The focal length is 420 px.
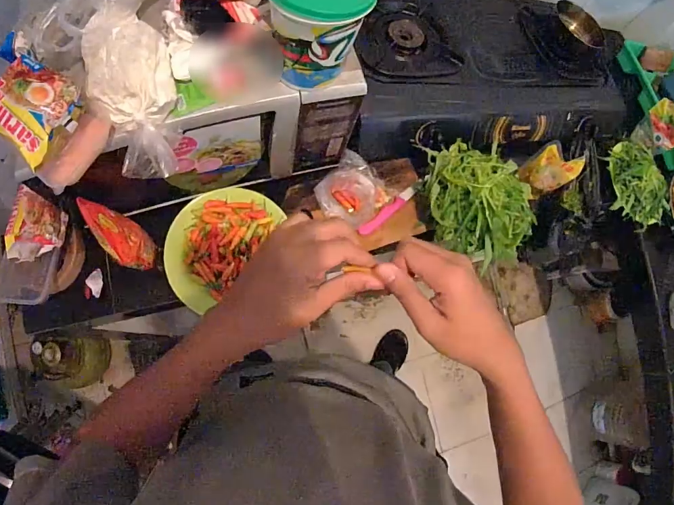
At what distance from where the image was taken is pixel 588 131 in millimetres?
808

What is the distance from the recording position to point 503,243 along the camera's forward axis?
0.708 meters

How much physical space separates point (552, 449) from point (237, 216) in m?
0.564

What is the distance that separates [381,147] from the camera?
732 millimetres

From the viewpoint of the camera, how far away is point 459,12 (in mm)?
749

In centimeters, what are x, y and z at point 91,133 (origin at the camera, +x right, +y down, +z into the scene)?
(-28.9, -14.2, 41.5)

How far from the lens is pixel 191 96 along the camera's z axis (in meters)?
0.465

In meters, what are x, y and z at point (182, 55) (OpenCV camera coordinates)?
(-0.194, -0.247, 0.453)

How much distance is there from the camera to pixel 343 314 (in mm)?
1484

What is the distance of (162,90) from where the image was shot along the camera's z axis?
0.416 meters

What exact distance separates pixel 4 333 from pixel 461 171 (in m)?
1.682

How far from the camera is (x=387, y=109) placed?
0.726 m

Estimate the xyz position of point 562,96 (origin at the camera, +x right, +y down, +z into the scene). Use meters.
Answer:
(0.494, -0.348, 0.778)

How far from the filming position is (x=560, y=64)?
2.556ft
